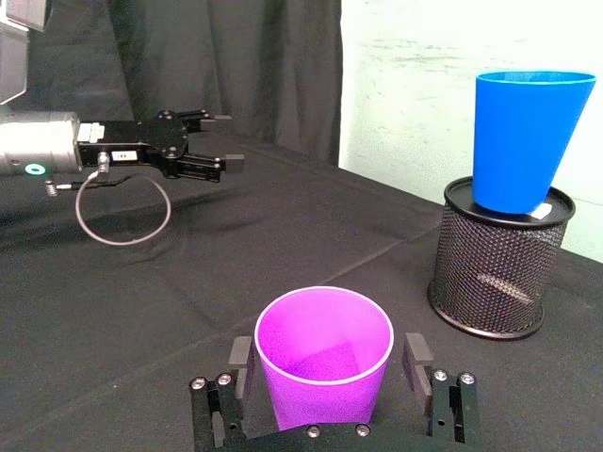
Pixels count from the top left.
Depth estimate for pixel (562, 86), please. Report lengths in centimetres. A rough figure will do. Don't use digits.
Nineteen centimetres
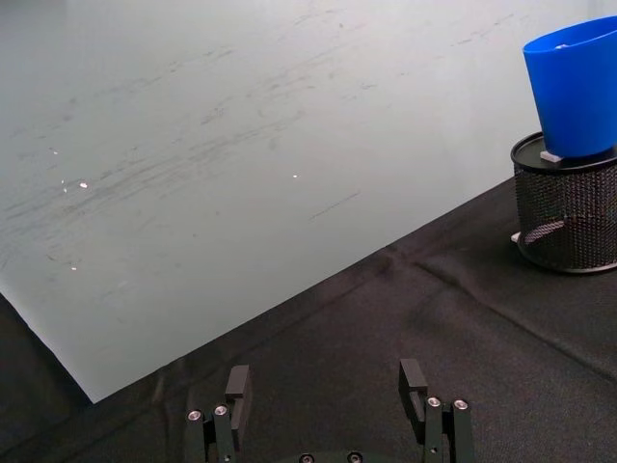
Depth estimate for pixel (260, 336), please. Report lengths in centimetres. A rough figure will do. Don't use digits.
Forty centimetres
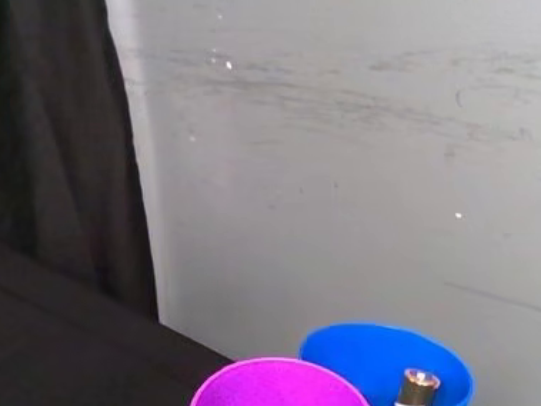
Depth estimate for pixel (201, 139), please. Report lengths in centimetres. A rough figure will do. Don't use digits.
Eighty-four centimetres
